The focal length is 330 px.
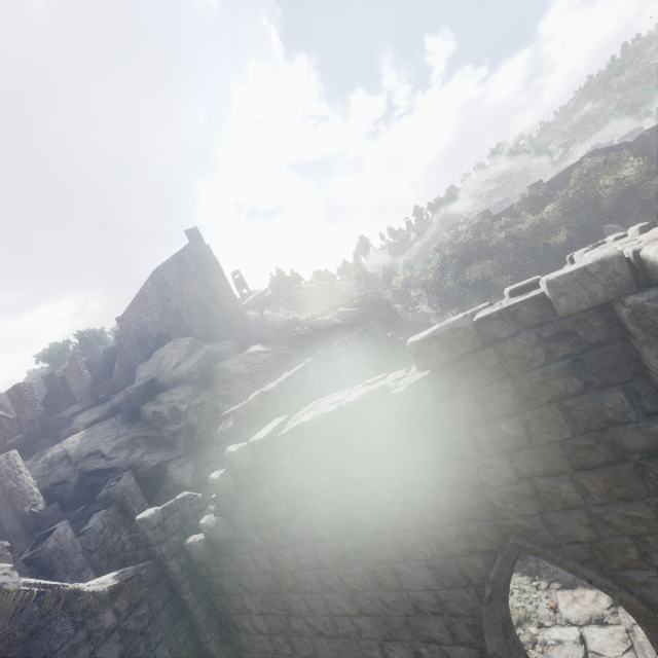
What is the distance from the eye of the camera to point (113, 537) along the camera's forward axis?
16.0 m

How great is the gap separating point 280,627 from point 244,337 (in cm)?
2721

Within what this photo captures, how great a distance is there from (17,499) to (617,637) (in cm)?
2431

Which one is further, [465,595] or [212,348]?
[212,348]

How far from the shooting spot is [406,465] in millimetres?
4449

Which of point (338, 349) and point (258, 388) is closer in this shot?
point (338, 349)

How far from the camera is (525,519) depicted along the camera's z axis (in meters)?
3.97

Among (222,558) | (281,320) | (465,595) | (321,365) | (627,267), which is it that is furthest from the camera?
(281,320)

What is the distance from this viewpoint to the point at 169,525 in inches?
275

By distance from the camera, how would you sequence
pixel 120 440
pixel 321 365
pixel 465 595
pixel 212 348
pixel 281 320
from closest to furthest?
1. pixel 465 595
2. pixel 321 365
3. pixel 120 440
4. pixel 212 348
5. pixel 281 320

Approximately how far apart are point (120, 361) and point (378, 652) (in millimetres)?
32067

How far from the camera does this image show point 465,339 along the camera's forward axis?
3.69 meters

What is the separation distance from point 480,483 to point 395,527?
58.2 inches

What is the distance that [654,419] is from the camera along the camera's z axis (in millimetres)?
3258

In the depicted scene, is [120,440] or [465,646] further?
[120,440]

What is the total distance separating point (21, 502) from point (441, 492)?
2270 centimetres

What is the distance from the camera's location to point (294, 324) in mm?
31656

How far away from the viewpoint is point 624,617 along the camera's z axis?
254 inches

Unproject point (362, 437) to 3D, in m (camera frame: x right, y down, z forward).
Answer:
(0.47, 1.53, 4.63)

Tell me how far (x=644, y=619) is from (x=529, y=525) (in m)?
1.42

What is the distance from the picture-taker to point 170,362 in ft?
84.9

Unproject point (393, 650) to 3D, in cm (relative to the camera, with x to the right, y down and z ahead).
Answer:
(100, 500, 512)

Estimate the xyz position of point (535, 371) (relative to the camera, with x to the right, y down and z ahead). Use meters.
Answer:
(2.24, 0.46, 3.58)
